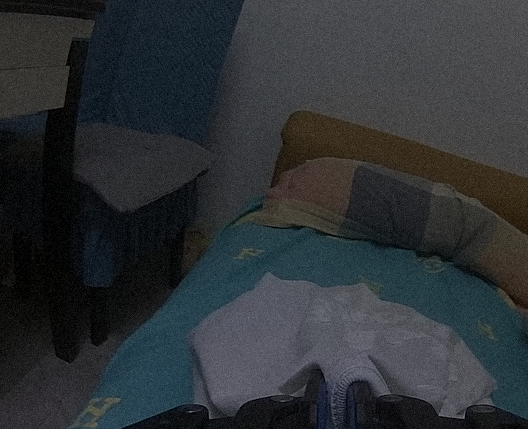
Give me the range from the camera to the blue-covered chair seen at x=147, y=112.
Approx. 112.9 centimeters.
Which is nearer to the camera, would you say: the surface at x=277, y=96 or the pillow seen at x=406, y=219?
The pillow seen at x=406, y=219.
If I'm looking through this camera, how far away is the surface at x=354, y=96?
Approx. 113.1 centimeters.
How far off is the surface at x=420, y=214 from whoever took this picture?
Approx. 75.3 centimeters.
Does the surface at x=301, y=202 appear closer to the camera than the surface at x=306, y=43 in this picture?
Yes.
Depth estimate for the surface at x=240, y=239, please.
Approx. 68.3 centimeters.
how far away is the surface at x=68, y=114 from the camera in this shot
Approx. 70.1 centimeters.
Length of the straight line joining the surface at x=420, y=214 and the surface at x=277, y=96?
Approx. 62.4 centimeters.
